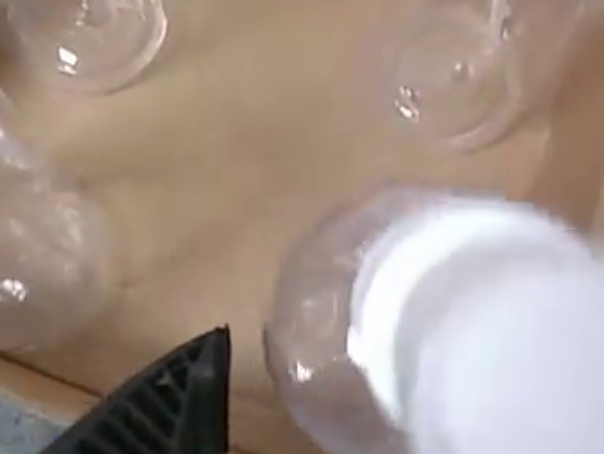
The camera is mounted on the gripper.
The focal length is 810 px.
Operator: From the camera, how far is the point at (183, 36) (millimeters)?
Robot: The camera sees the point at (183, 36) at a depth of 197 mm.
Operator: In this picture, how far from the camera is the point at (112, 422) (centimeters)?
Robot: The range from the camera to the point at (112, 422) is 10.3 cm.
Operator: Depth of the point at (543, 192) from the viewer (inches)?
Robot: Along the camera's viewing axis, the point at (543, 192) is 7.0 in out.
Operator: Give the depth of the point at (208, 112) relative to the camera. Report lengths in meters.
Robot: Relative to the camera, the point at (208, 112) sits at a depth of 0.193 m.
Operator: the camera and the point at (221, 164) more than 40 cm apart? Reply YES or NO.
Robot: NO
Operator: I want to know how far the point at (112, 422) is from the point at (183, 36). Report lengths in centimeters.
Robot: Taking depth into account, the point at (112, 422) and the point at (183, 36) are 11.8 cm apart.
